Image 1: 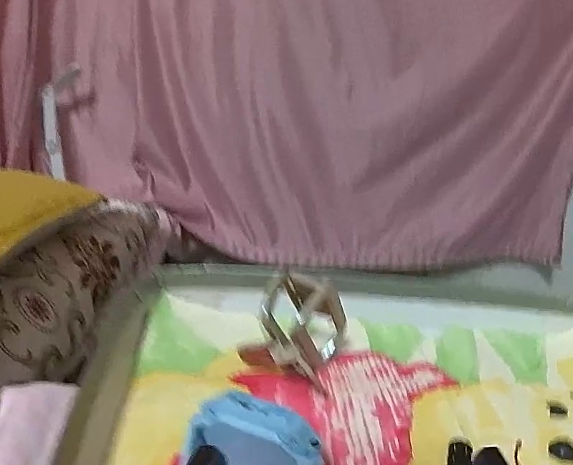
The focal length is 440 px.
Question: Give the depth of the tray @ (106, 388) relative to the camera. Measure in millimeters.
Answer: 195

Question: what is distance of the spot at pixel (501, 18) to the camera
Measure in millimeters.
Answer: 1017

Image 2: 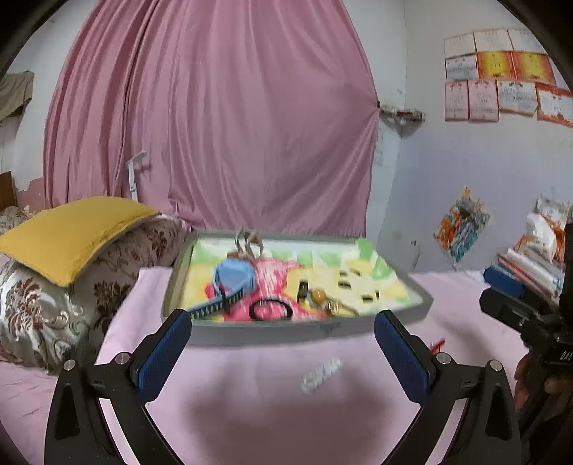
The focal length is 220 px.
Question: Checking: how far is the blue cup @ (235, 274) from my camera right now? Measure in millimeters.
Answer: 270

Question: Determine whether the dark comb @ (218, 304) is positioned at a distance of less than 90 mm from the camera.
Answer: No

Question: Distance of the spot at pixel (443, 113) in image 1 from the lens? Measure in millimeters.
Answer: 1139

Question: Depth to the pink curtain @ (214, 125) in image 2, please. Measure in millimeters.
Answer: 1093

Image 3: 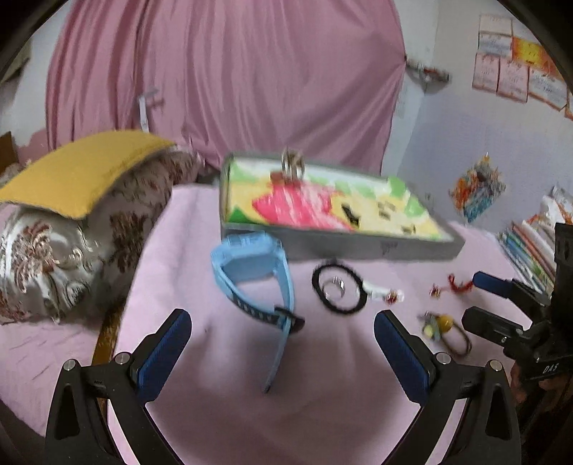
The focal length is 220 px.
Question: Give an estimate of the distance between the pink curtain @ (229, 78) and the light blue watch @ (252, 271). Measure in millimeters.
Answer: 1254

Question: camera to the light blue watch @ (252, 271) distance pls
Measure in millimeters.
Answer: 169

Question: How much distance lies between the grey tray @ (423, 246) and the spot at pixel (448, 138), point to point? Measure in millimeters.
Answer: 1281

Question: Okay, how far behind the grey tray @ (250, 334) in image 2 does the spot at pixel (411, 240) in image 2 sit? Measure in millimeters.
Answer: 1075

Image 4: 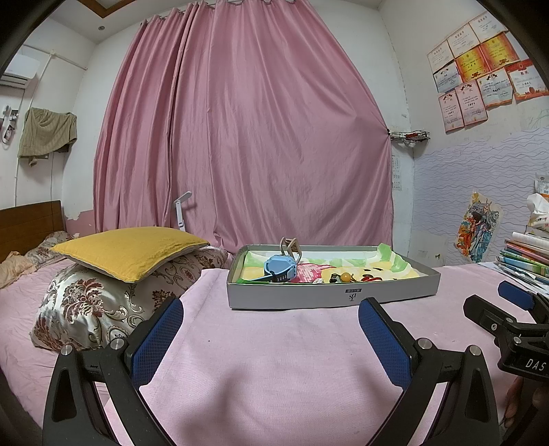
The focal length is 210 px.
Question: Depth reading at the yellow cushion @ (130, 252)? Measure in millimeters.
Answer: 479

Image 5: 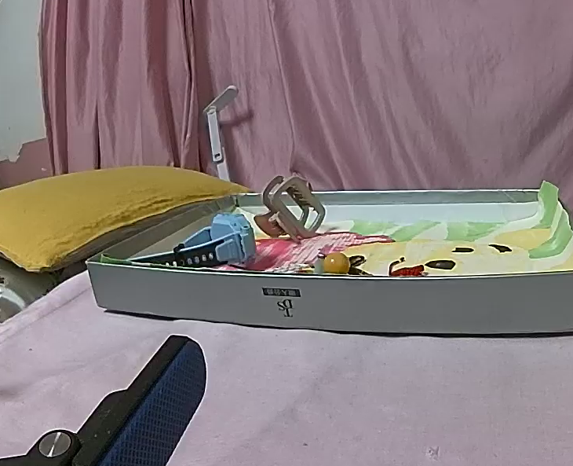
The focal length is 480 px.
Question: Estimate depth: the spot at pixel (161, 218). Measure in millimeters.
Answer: 826

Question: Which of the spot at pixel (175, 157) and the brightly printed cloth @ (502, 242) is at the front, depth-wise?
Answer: brightly printed cloth @ (502, 242)

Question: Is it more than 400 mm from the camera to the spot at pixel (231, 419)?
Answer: No

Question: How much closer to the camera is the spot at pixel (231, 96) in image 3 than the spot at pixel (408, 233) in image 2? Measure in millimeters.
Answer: 311

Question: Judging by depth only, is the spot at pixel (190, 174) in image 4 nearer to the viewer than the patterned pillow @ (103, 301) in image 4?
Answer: No

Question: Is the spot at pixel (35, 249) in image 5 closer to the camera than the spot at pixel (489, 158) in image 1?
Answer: Yes

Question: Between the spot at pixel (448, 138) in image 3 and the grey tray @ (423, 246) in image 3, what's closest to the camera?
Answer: grey tray @ (423, 246) in image 3

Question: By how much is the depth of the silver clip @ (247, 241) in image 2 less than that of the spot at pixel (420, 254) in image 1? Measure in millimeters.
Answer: 956

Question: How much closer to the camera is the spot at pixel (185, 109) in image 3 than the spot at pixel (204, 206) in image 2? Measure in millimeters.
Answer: 290

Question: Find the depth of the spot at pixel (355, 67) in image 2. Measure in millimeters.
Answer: 992

